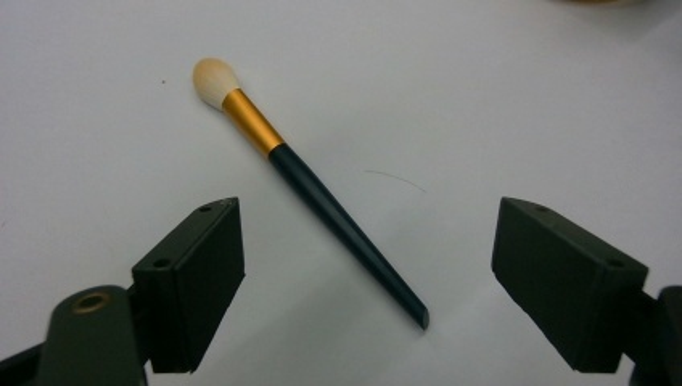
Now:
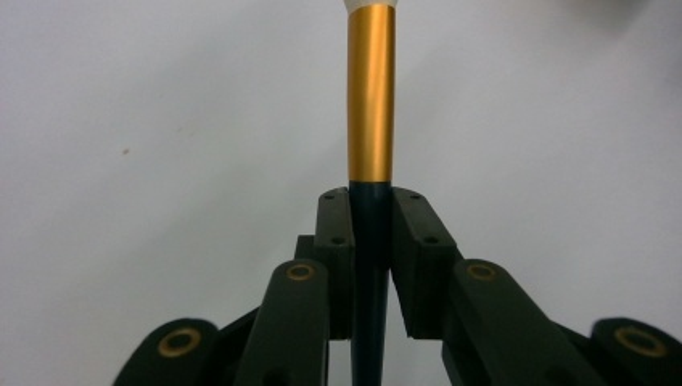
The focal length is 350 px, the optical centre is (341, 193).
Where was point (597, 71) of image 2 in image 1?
[616, 73]
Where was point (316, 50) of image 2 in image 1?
[338, 33]
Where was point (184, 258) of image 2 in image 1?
[178, 159]
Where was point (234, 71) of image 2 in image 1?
[267, 40]
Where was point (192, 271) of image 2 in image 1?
[180, 170]
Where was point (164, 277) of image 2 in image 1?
[156, 171]
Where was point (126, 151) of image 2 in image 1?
[164, 81]
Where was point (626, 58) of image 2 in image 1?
[651, 66]
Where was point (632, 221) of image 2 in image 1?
[657, 208]
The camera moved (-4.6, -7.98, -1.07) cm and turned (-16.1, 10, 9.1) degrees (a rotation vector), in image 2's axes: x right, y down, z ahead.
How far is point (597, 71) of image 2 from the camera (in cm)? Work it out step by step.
In image 1: (616, 73)
Lens distortion: small
Without the rotation = (616, 73) rotated by (16.1, -10, -9.1) degrees = (532, -71)
Disparity in y = -71 − 71 = -142 px
Pixels from centre = -71 − 193 = -264 px
Depth = (focal length × move down − pixels from centre × move ahead) / disparity = (350 × (-7.98) − (-264) × (-1.07)) / (-142) = (-2793 − 282.48) / (-142) = -3075.48 / (-142) = 21.7 cm
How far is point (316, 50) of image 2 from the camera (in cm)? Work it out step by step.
In image 1: (338, 33)
Lens distortion: small
Without the rotation = (338, 33) rotated by (16.1, -10, -9.1) degrees = (229, -105)
Disparity in y = -105 − 50 = -155 px
Pixels from centre = -105 − 193 = -298 px
Depth = (focal length × move down − pixels from centre × move ahead) / disparity = (350 × (-7.98) − (-298) × (-1.07)) / (-155) = (-2793 − 318.86) / (-155) = -3111.86 / (-155) = 20.1 cm
